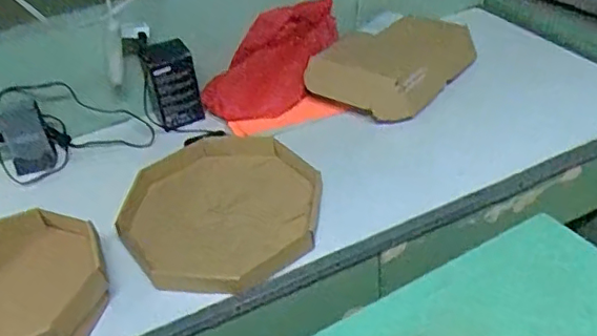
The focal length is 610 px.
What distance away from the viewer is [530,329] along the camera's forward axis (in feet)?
2.525

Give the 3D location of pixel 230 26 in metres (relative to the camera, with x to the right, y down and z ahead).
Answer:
(-0.136, -0.283, 1.227)

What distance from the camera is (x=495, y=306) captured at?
2.637 feet

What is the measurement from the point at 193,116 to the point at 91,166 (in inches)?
8.57

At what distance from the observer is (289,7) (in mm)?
1257

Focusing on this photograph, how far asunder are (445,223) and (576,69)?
1.670 feet

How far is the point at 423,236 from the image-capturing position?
95.2 centimetres

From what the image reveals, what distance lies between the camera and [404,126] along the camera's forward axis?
1.154m

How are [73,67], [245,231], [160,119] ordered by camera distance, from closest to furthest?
[245,231] → [73,67] → [160,119]

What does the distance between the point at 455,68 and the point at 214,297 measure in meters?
0.713

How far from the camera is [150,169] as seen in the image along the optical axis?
3.349ft

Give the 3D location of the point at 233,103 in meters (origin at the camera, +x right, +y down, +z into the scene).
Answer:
(-0.126, -0.126, 1.189)

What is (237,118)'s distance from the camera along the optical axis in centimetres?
116.9

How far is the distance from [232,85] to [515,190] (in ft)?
1.833

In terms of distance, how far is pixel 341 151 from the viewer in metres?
1.112

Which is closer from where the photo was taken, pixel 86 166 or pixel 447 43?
pixel 86 166

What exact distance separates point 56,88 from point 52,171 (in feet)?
0.513

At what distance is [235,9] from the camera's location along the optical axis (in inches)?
47.95

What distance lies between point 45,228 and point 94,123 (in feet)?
0.915

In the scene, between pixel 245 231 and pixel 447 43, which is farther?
pixel 447 43

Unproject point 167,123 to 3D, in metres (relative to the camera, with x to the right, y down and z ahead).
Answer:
(-0.251, -0.086, 1.167)

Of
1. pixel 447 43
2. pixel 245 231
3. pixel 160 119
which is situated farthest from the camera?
pixel 447 43

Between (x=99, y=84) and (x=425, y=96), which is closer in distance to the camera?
(x=99, y=84)
